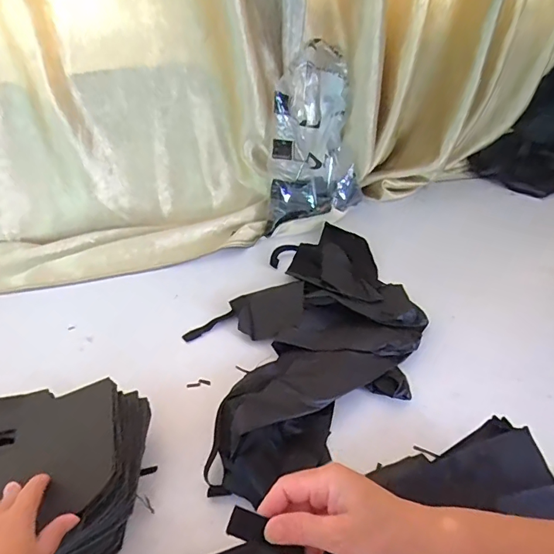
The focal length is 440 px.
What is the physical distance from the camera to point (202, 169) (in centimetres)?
99.6

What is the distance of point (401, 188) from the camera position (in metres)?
1.08

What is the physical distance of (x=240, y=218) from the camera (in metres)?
0.98

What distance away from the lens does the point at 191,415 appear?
61.0cm

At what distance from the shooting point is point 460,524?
319 millimetres

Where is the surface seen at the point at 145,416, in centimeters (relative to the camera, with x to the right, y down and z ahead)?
(-16.5, 17.6, 55.8)

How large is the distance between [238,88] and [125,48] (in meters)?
0.21

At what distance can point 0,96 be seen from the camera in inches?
30.70

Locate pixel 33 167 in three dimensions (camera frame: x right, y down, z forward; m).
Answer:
(-0.478, -0.216, 0.873)

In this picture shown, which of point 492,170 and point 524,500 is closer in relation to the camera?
point 524,500

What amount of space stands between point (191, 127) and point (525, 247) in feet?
2.56

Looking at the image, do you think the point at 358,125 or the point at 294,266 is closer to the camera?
the point at 294,266

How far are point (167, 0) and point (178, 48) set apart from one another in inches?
3.03

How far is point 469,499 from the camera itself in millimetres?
450

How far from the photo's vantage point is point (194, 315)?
2.488ft

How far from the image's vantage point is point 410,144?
115.2cm

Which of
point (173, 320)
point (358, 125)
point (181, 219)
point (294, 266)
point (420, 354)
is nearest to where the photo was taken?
point (420, 354)

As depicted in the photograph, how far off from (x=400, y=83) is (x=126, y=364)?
0.74 metres

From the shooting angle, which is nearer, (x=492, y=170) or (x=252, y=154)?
(x=252, y=154)

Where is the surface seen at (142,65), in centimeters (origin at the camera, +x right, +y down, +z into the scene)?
(-25.1, -39.6, 82.9)

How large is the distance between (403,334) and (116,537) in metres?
0.45

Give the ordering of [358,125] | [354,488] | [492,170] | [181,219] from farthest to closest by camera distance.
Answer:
[492,170], [181,219], [358,125], [354,488]

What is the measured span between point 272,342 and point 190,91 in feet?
1.75
